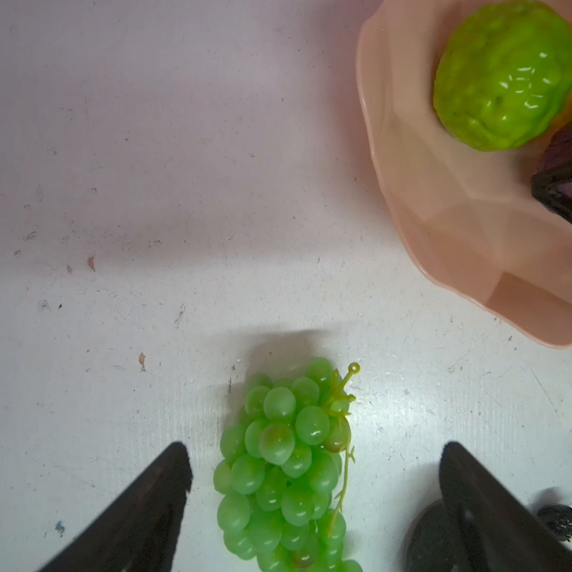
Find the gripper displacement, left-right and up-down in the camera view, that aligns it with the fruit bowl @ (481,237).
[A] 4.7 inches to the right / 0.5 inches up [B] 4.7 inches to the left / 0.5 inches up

A

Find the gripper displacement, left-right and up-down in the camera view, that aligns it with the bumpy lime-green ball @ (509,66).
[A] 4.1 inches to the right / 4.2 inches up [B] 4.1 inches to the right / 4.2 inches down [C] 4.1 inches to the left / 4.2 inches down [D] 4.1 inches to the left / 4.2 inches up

A

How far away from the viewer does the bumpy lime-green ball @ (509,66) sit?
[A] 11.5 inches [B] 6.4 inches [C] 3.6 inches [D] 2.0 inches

B

